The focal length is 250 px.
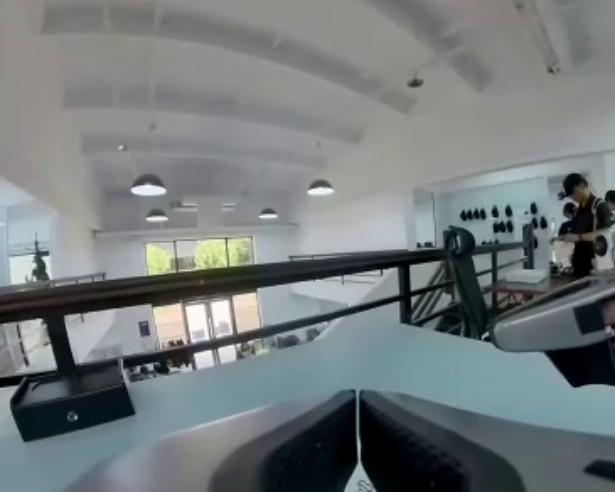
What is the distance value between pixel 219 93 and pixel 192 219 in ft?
11.716

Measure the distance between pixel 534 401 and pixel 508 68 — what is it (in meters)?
4.835

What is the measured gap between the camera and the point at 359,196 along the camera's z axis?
19.449ft

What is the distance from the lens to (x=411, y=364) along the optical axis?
22.26 inches

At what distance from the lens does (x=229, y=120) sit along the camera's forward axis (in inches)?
186.64

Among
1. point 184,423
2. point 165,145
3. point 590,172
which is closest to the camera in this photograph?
point 184,423

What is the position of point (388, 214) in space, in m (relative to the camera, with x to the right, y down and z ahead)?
(1.727, -0.697, 5.313)

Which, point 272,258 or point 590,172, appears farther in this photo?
point 272,258

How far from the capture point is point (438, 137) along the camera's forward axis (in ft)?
13.774

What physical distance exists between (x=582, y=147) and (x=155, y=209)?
28.190 ft

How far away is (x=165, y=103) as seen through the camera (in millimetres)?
3962

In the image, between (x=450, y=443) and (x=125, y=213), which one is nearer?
(x=450, y=443)

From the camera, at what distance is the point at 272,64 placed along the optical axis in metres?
3.616

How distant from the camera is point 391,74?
3711 millimetres

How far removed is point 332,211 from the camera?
21.676 feet

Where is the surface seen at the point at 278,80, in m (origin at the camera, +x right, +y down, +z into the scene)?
(-0.558, -2.767, 3.972)

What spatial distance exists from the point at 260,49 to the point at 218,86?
1125 millimetres

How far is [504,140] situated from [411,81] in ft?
6.594

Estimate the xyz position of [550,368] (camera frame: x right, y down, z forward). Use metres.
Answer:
(0.540, 0.276, 0.377)

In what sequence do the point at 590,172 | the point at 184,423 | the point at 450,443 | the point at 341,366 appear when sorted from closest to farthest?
the point at 450,443, the point at 184,423, the point at 341,366, the point at 590,172

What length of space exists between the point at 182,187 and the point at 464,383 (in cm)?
682.4

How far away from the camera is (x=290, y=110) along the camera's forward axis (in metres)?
4.872

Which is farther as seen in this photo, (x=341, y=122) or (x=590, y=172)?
(x=341, y=122)
